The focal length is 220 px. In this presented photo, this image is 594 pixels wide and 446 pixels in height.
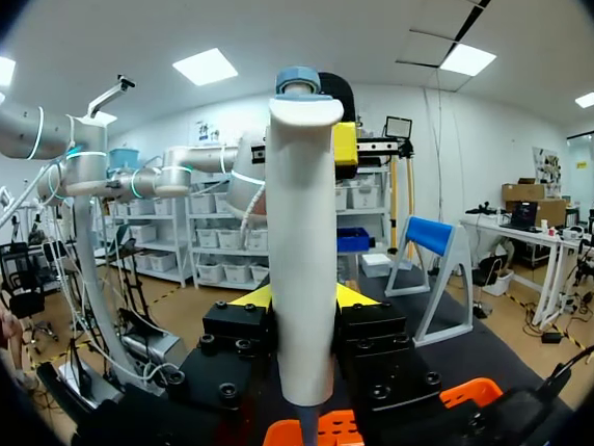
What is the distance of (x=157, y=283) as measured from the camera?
260.4 centimetres

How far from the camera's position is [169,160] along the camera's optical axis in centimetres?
69.4

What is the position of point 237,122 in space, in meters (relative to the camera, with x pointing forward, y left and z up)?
(2.772, 0.855, 1.399)

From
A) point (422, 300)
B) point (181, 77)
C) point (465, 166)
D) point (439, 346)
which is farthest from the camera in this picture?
point (465, 166)

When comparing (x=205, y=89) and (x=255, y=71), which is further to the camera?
(x=205, y=89)

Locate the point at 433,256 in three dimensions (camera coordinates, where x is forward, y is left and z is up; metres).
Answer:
(2.525, -1.829, -0.484)

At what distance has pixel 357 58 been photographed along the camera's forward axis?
1.863 metres

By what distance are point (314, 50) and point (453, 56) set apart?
1593mm

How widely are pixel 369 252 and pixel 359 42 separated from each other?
2177mm

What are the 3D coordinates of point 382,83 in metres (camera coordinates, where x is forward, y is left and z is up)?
(2.383, -1.163, 1.882)

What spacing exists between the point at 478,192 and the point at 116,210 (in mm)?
5577

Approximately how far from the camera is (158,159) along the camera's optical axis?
8.802 ft

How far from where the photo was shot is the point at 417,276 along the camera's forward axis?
0.785m

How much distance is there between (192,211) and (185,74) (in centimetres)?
167.6

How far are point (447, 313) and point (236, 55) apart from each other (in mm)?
2619

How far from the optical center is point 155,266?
8.921 feet

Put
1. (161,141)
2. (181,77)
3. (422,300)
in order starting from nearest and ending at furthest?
(422,300), (181,77), (161,141)

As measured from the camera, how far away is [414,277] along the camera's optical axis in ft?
2.561

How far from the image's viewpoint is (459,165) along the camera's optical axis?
7.707ft

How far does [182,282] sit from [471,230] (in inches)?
158.05

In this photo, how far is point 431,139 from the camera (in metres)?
2.378

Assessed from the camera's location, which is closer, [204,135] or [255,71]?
[255,71]

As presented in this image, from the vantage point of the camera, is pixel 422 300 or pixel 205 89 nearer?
pixel 422 300
